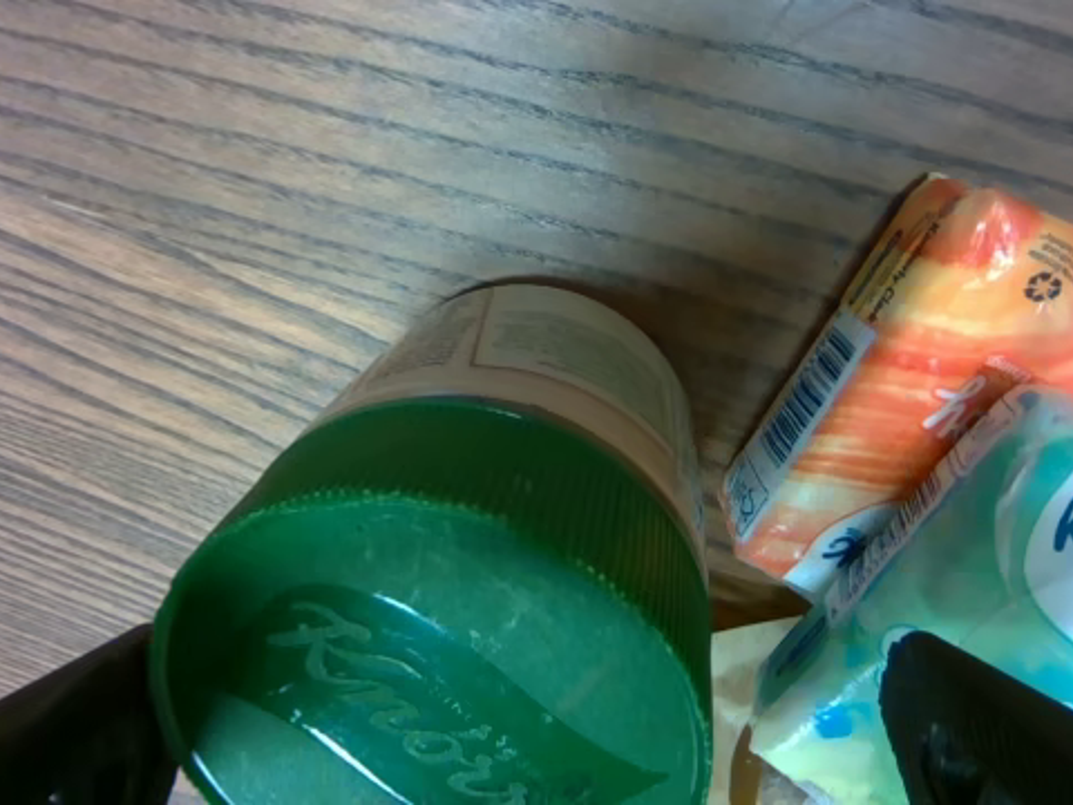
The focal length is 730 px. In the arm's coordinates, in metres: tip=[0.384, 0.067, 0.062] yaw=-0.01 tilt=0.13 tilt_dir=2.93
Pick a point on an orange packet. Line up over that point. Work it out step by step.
Orange packet: pixel (998, 300)
Going straight down, the gripper lands at: (539, 665)
Gap right in the picture ≈ 0.064 m
Gap up in the picture ≈ 0.041 m
Picture right, in the arm's axes = (cos(yaw), sin(yaw)) = (cos(-0.01), sin(-0.01)) = (1.000, -0.010)
Picture up, in the arm's axes = (-sin(yaw), cos(yaw)) = (0.010, 1.000)
Move = gap right × picture right + gap up × picture up = 0.064 × (1.000, -0.010) + 0.041 × (0.010, 1.000) = (0.064, 0.040) m
New position = tip + move = (0.384, 0.067) + (0.064, 0.040) = (0.448, 0.107) m
Distance to move = √(0.064² + 0.040²) = 0.075 m
Lined up to begin with (within 0.02 m)? 0.075 ≥ 0.02, so no
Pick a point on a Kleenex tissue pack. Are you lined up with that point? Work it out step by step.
Kleenex tissue pack: pixel (1067, 555)
Going straight down, the gripper lands at: (539, 665)
Gap right in the picture ≈ 0.071 m
Gap up in the picture ≈ 0.011 m
Picture right, in the arm's axes = (cos(yaw), sin(yaw)) = (cos(-0.01), sin(-0.01)) = (1.000, -0.010)
Picture up, in the arm's axes = (-sin(yaw), cos(yaw)) = (0.010, 1.000)
Move = gap right × picture right + gap up × picture up = 0.071 × (1.000, -0.010) + 0.011 × (0.010, 1.000) = (0.071, 0.010) m
New position = tip + move = (0.384, 0.067) + (0.071, 0.010) = (0.455, 0.077) m
Distance to move = √(0.071² + 0.010²) = 0.072 m
Lined up (within 0.02 m)? 0.072 ≥ 0.02, so no
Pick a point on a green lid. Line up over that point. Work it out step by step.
Green lid: pixel (430, 638)
Going straight down, the gripper lands at: (539, 665)
Gap right in the picture ≈ -0.009 m
Gap up in the picture ≈ 0.017 m
Picture right, in the arm's axes = (cos(yaw), sin(yaw)) = (cos(-0.01), sin(-0.01)) = (1.000, -0.010)
Picture up, in the arm's axes = (-sin(yaw), cos(yaw)) = (0.010, 1.000)
Move = gap right × picture right + gap up × picture up = -0.009 × (1.000, -0.010) + 0.017 × (0.010, 1.000) = (-0.009, 0.017) m
New position = tip + move = (0.384, 0.067) + (-0.009, 0.017) = (0.375, 0.084) m
Distance to move = √((-0.009)² + 0.017²) = 0.019 m
Lined up to begin with (within 0.02 m)? 0.019 < 0.02, so yes
